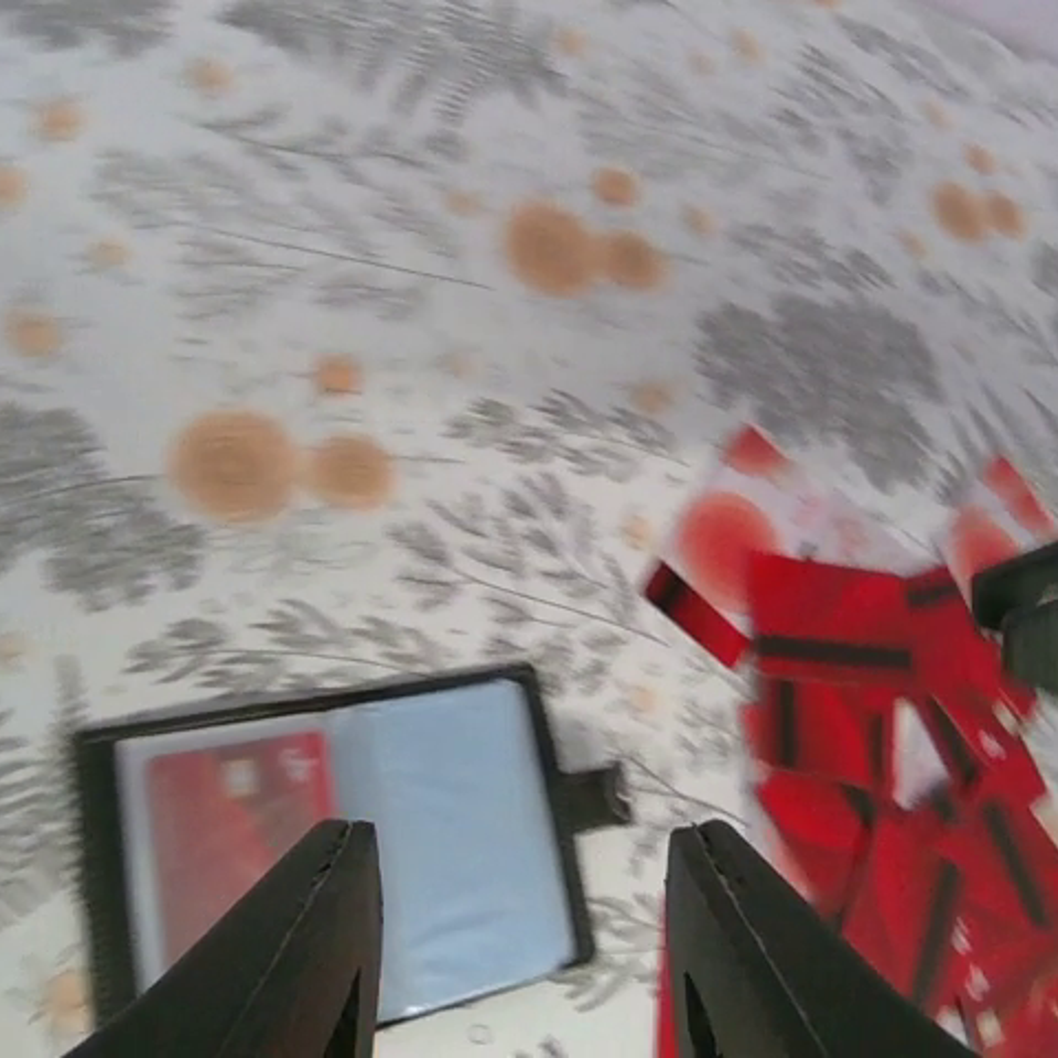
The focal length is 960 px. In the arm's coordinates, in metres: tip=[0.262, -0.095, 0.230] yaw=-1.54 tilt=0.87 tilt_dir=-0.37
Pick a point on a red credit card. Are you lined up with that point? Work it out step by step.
Red credit card: pixel (236, 799)
Going straight down, the gripper lands at: (226, 871)
Error right in the picture ≈ 0.001 m
Error up in the picture ≈ 0.021 m
Picture right, in the arm's axes = (cos(yaw), sin(yaw)) = (cos(-1.54), sin(-1.54)) = (0.031, -1.000)
Picture up, in the arm's axes = (-sin(yaw), cos(yaw)) = (1.000, 0.031)
Move = error right * picture right + error up * picture up = 0.001 * (0.031, -1.000) + 0.021 * (1.000, 0.031) = (0.021, 0.000) m
New position = tip + move = (0.262, -0.095) + (0.021, 0.000) = (0.283, -0.095) m
Length of the move = sqrt(0.021^2 + 0.000^2) = 0.021 m
Lined up (within 0.02 m)? 0.021 >= 0.02, so no
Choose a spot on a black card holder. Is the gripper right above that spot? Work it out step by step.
Black card holder: pixel (587, 799)
Going straight down, the gripper lands at: (226, 871)
Error right in the picture ≈ 0.125 m
Error up in the picture ≈ 0.024 m
Picture right, in the arm's axes = (cos(yaw), sin(yaw)) = (cos(-1.54), sin(-1.54)) = (0.031, -1.000)
Picture up, in the arm's axes = (-sin(yaw), cos(yaw)) = (1.000, 0.031)
Move = error right * picture right + error up * picture up = 0.125 * (0.031, -1.000) + 0.024 * (1.000, 0.031) = (0.028, -0.124) m
New position = tip + move = (0.262, -0.095) + (0.028, -0.124) = (0.290, -0.219) m
Length of the move = sqrt(0.028^2 + (-0.124)^2) = 0.127 m
Lined up (within 0.02 m)? 0.127 >= 0.02, so no
